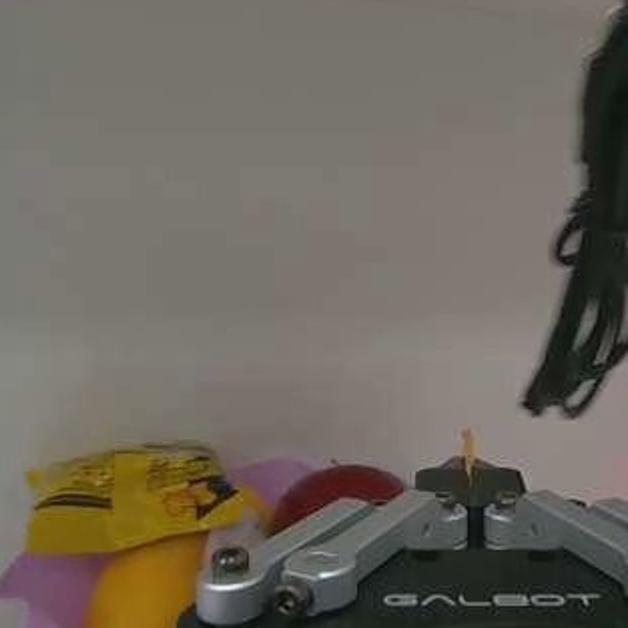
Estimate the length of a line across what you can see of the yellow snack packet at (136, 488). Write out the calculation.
Physical size ≈ 4.5 cm
Opposite edges: (127, 448), (148, 540)
Size in the image = √((148 - 127)² + (540 - 448)²) = 94 px
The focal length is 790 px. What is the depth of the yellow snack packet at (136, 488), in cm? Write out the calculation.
Distance from the camera = focal length × physical size / size in the image = 790 × 4.5 / 94 = 37.8 cm
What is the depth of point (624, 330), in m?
0.254
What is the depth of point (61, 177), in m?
0.397
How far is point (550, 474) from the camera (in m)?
0.542
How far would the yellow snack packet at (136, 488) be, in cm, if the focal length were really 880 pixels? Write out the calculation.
Distance from the camera = focal length × physical size / size in the image = 880 × 4.5 / 94 = 42.1 cm
